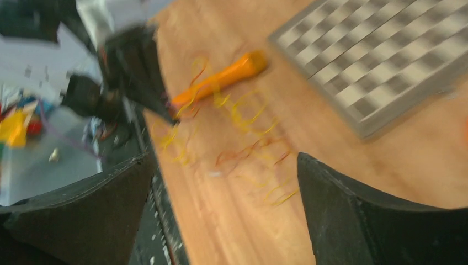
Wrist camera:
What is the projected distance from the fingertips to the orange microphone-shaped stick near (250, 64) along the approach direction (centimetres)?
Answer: Approximately 32.5cm
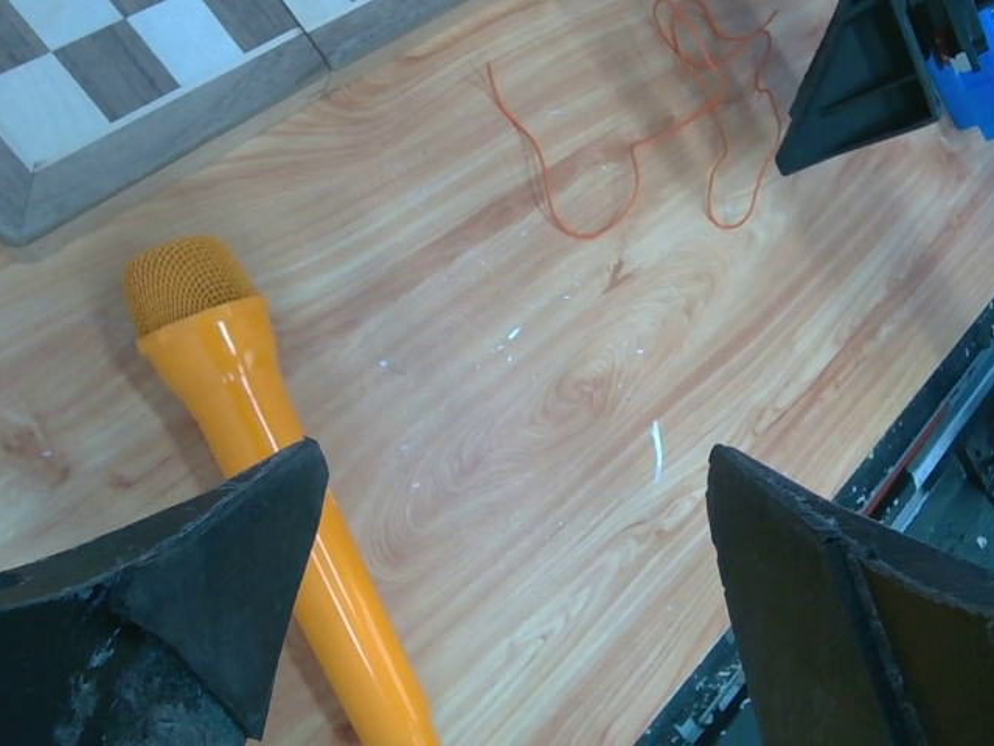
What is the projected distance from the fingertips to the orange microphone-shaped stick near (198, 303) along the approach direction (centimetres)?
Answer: Approximately 8.9cm
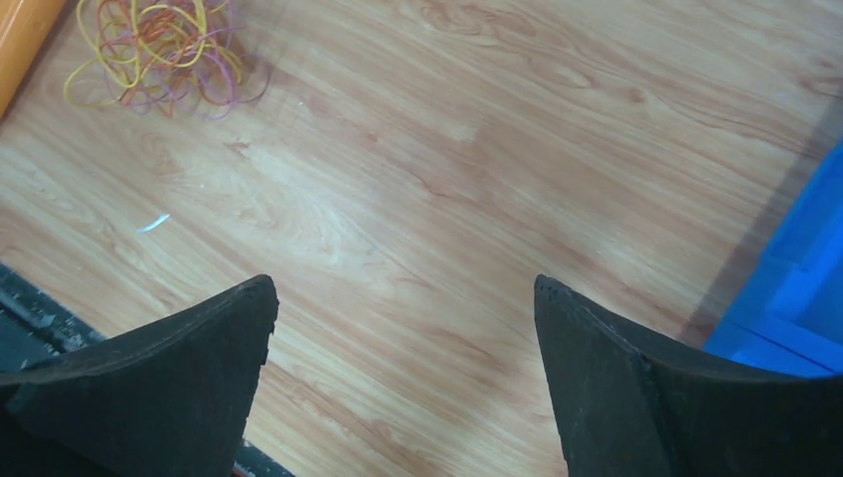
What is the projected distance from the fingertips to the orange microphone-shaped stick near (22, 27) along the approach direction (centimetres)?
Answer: Approximately 26.7cm
